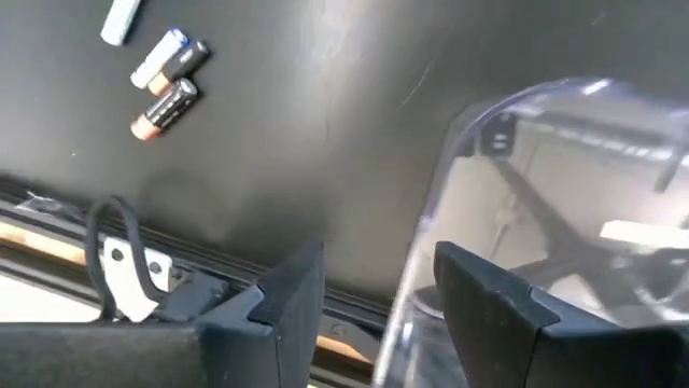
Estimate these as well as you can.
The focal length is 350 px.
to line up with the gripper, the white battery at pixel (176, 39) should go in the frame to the right.
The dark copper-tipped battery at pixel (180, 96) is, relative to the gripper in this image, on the left.
